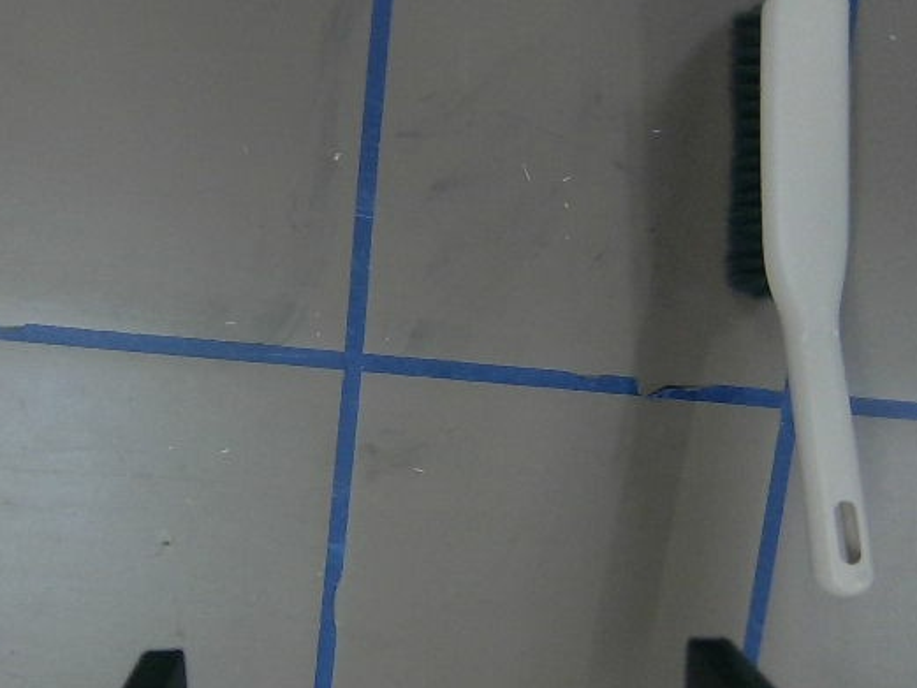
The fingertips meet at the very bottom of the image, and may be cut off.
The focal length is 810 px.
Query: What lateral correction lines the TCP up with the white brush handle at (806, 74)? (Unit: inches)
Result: 7.3 in right.
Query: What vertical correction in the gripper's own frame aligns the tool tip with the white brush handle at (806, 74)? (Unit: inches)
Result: Move the gripper 6.7 in up.
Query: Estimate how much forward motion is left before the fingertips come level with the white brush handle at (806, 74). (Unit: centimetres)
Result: 22.5 cm ahead.
